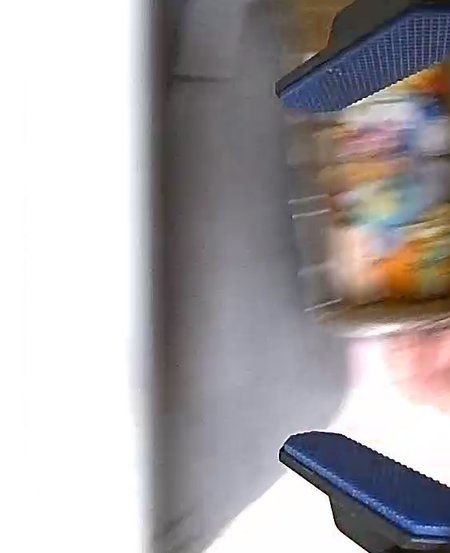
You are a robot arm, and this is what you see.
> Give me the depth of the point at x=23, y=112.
15.2 cm.
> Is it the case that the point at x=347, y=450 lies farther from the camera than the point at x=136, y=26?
No.
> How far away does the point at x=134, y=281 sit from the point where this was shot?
14.7 cm.
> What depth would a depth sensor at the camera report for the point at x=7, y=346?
15.4 cm.
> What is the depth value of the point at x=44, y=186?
14.9 cm.
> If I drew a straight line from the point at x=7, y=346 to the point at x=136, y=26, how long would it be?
11.8 cm.
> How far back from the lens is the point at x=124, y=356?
14.4 cm.
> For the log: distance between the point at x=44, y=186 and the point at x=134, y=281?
4.3 cm.
